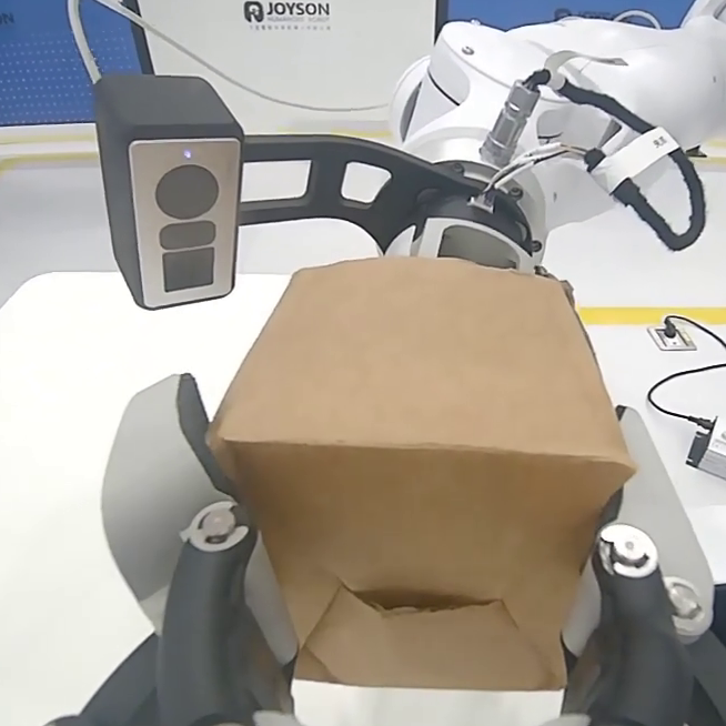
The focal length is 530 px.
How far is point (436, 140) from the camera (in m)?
0.23
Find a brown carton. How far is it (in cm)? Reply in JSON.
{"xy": [417, 434], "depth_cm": 9.5}
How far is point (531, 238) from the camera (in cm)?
22.1
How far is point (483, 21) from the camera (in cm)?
250.4
